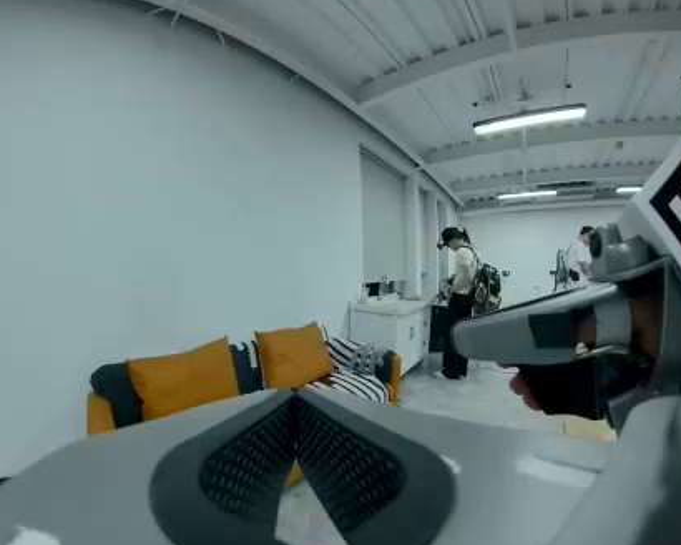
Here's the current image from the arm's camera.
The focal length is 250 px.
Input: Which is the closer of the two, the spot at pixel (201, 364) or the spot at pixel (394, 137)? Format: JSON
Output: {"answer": "spot at pixel (201, 364)"}
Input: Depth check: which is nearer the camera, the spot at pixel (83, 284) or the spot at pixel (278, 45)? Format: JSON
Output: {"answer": "spot at pixel (83, 284)"}
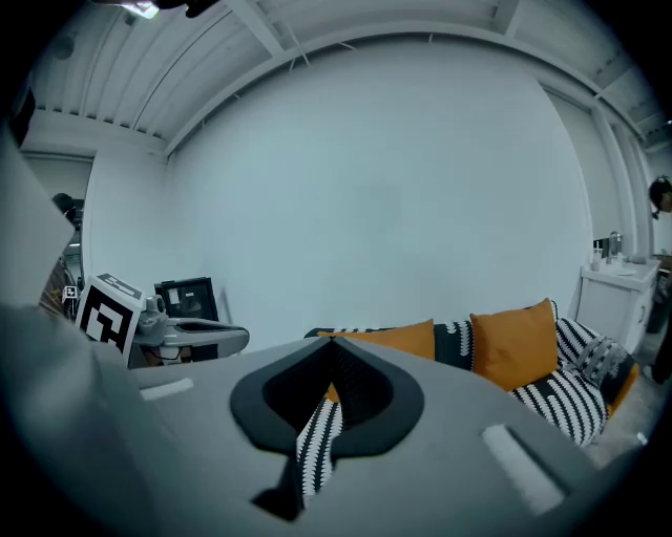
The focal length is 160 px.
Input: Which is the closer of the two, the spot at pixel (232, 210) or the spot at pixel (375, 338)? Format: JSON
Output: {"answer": "spot at pixel (375, 338)"}
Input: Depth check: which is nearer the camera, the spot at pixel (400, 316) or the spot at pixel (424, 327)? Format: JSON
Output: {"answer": "spot at pixel (424, 327)"}
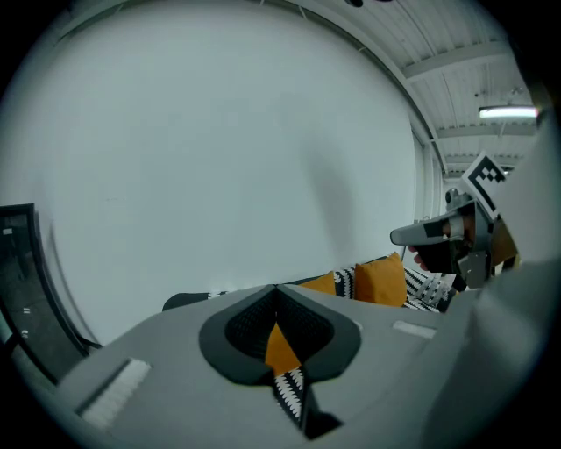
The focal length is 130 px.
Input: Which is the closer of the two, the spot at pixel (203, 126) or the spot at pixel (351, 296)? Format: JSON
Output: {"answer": "spot at pixel (203, 126)"}
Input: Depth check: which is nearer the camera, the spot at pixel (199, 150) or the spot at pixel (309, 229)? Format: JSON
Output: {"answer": "spot at pixel (199, 150)"}
